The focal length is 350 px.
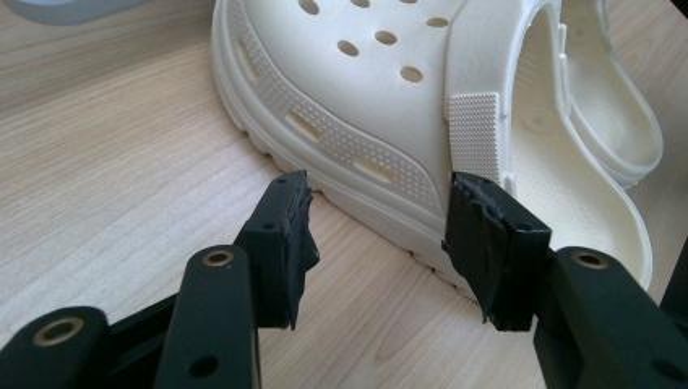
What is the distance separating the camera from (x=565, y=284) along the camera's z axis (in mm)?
65

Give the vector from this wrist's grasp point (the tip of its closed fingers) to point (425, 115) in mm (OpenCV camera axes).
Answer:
(22, -32, 25)

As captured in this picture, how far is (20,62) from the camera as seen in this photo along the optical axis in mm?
157

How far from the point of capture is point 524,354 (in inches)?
7.69

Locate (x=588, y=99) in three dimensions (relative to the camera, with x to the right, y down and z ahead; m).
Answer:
(0.161, -0.063, 0.231)

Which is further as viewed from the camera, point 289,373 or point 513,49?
point 289,373

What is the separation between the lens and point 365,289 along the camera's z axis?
6.95 inches

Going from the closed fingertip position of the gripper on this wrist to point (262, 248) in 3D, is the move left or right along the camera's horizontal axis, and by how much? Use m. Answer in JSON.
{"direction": "left", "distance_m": 0.027}

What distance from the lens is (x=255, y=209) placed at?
84 millimetres

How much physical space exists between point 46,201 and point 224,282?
0.128m

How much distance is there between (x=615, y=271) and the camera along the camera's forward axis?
66 millimetres

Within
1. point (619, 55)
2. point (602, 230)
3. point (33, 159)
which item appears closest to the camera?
point (33, 159)

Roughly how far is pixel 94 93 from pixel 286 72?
9.4cm

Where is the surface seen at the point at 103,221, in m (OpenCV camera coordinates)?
(-0.102, 0.011, 0.148)

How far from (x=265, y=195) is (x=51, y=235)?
4.30 inches

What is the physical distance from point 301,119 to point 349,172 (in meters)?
0.032

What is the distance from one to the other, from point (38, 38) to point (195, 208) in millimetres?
108

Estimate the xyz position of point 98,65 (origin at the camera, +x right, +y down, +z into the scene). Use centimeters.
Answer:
(-11.8, -6.2, 16.8)

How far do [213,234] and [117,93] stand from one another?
0.271ft

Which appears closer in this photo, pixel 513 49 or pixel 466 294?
pixel 513 49

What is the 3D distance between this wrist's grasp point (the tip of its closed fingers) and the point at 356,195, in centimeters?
5.4

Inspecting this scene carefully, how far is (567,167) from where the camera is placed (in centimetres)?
18.8

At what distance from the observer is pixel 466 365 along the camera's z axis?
0.181m

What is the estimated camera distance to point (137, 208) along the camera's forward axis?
0.153 metres

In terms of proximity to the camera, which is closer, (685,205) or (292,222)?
(292,222)

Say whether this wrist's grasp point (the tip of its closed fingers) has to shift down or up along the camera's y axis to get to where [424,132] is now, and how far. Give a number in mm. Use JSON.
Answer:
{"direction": "up", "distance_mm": 26}

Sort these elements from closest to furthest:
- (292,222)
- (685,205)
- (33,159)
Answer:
(292,222)
(33,159)
(685,205)
